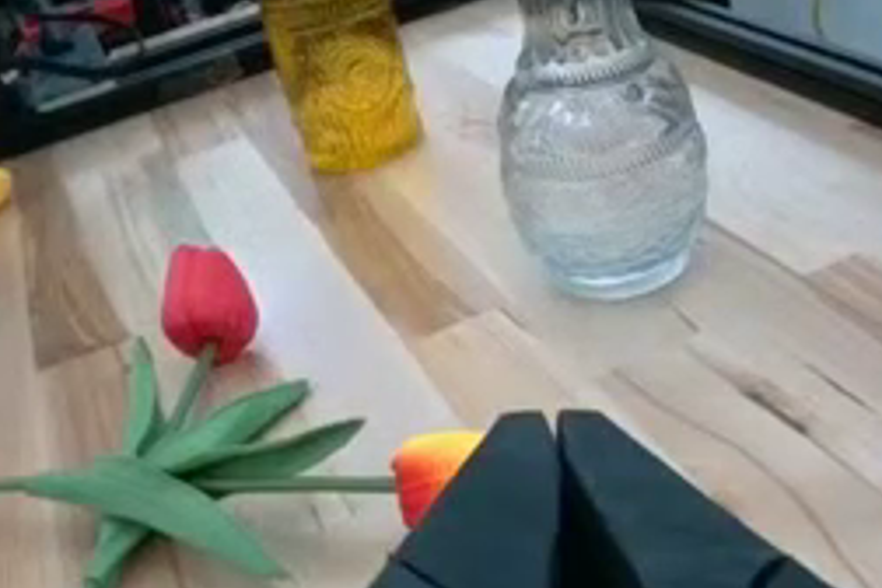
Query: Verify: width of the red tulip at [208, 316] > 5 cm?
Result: No.
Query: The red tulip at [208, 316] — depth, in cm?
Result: It's 41 cm away.
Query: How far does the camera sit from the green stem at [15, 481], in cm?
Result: 37 cm, roughly.
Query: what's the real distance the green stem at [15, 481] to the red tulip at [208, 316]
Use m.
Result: My estimate is 0.09 m.
